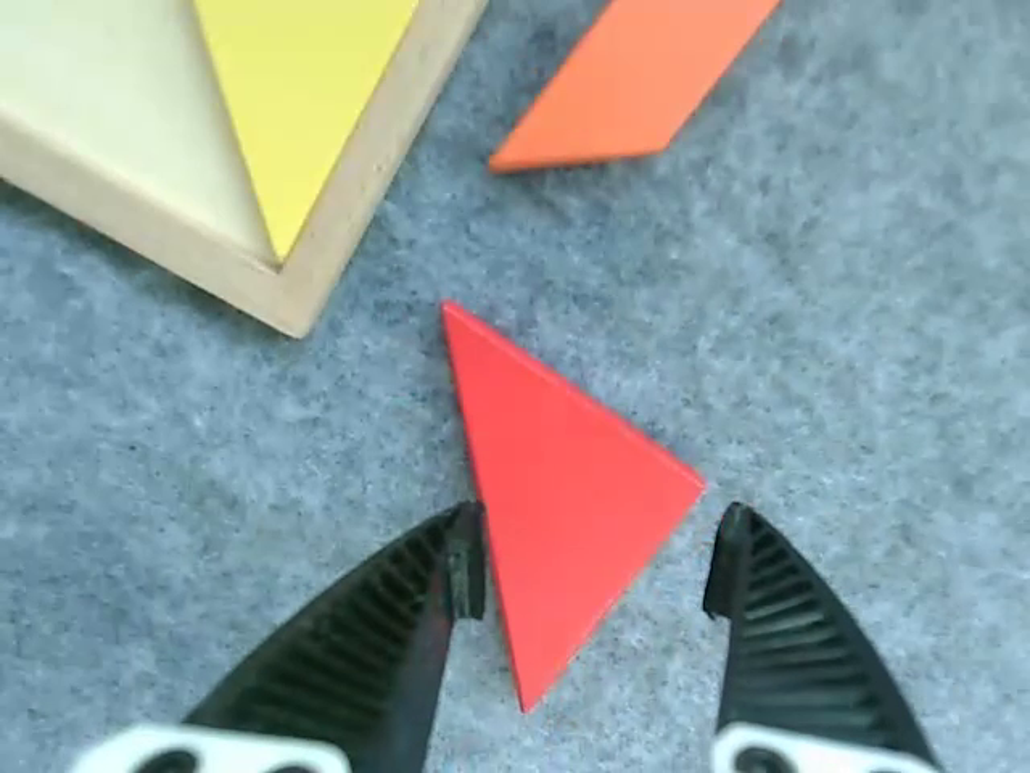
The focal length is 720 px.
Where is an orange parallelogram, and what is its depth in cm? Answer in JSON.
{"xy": [638, 73], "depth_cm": 13.8}
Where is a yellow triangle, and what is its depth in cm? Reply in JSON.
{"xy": [296, 79], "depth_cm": 13.5}
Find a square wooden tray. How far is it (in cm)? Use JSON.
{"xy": [351, 179], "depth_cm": 14.0}
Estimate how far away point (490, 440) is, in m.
0.15
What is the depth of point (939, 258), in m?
0.16
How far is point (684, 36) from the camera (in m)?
0.14
